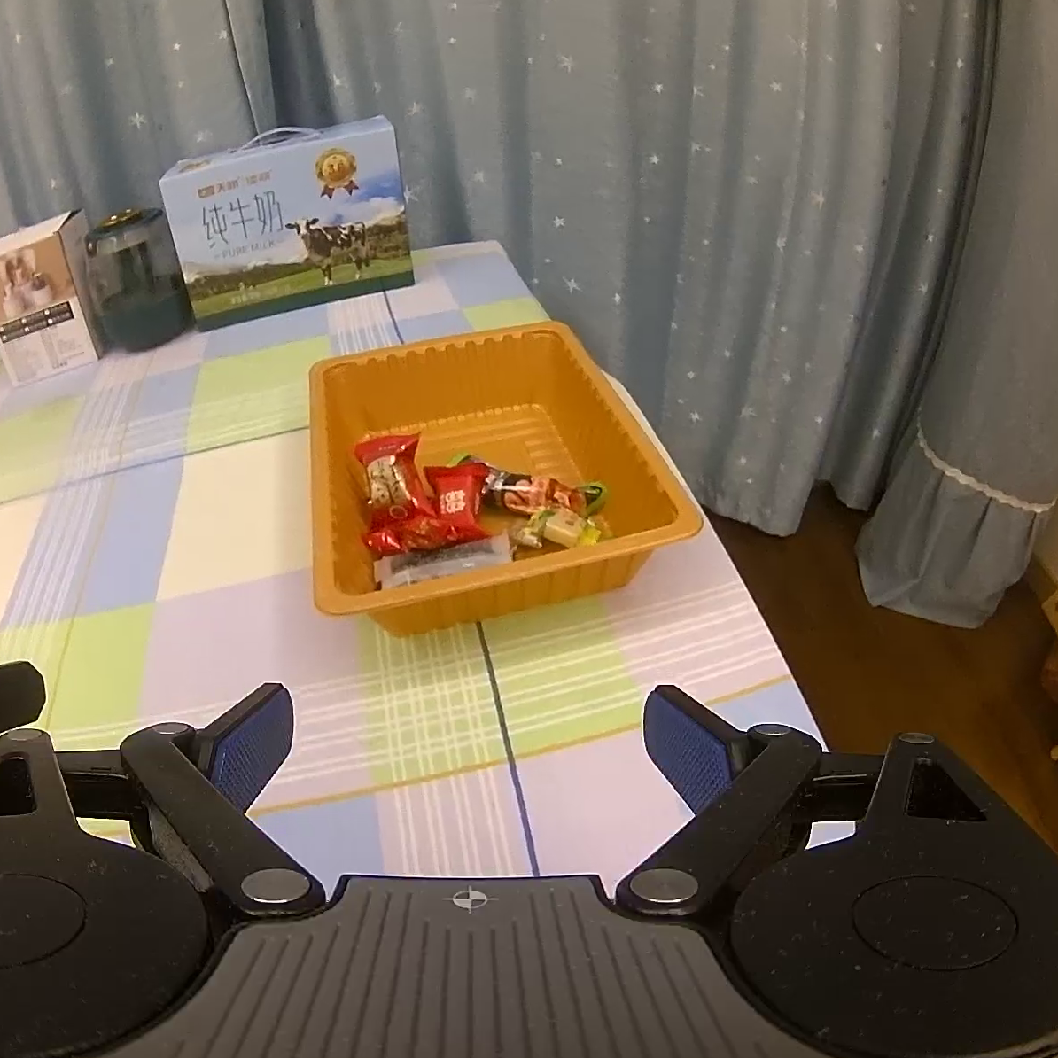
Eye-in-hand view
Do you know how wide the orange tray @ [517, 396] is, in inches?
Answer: about 8.5 in
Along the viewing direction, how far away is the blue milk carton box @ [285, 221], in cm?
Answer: about 68.2 cm
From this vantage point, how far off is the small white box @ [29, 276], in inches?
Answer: about 24.7 in
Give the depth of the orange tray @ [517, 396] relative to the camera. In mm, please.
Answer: about 556 mm
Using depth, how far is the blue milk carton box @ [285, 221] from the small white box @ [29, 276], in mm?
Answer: about 329 mm
